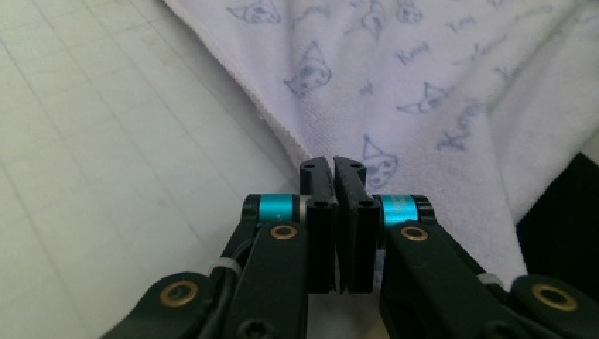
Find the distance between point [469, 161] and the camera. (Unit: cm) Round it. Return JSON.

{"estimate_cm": 13}

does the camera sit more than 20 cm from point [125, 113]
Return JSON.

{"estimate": false}

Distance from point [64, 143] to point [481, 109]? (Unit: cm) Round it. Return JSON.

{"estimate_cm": 18}

